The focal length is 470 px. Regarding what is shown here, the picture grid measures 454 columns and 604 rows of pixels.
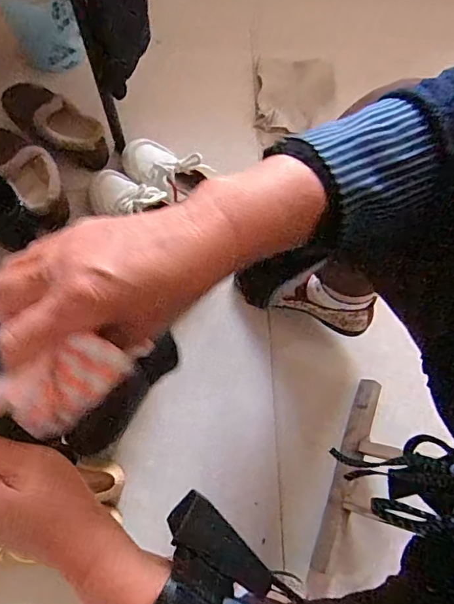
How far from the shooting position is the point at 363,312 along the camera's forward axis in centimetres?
77.7

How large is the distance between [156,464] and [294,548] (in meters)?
0.257

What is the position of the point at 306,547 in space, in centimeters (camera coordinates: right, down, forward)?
(11.7, 39.9, 77.4)

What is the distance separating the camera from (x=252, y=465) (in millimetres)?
796

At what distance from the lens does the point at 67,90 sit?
3.205 ft

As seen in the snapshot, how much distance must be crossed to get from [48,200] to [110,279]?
2.019 ft

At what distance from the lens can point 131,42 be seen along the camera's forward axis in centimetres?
75.2

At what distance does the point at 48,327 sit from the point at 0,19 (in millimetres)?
866

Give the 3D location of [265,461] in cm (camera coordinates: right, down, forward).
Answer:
(5.3, 27.0, 80.0)

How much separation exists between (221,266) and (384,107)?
0.490 ft

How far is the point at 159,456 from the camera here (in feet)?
2.492

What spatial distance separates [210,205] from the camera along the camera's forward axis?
26.5cm

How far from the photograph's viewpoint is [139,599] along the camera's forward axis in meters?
0.251

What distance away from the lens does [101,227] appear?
258mm

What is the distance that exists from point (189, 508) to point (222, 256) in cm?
16.5

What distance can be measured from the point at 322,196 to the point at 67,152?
2.328ft

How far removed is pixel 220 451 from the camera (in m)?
0.787

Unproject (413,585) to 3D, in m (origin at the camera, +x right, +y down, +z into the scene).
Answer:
(0.118, 0.190, 0.331)
